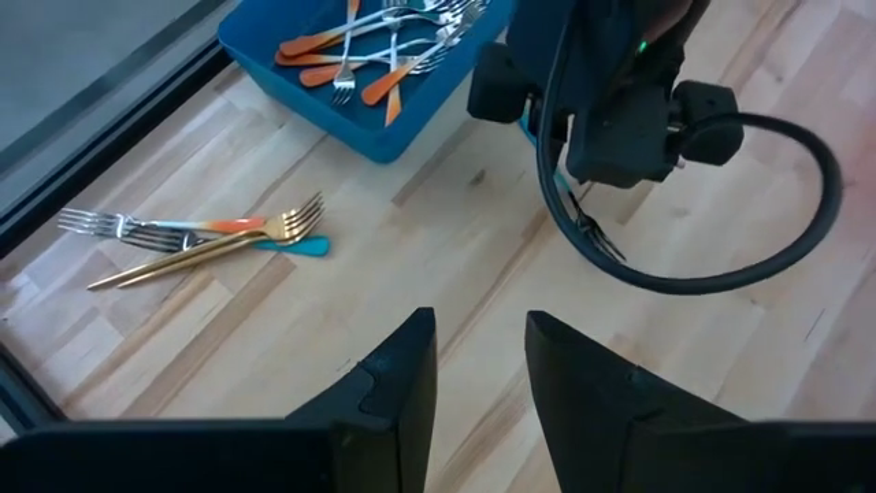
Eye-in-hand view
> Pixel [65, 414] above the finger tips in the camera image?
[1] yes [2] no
[2]
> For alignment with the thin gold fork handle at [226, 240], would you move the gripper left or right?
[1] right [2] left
[2]
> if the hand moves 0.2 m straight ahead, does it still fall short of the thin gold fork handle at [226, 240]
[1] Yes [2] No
[1]
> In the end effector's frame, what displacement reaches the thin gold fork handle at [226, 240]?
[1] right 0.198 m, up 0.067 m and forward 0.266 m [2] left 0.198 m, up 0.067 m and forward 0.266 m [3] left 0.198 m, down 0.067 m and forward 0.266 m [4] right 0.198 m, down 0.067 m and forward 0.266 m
[3]
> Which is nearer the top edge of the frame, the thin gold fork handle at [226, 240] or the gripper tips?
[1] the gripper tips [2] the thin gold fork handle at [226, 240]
[2]
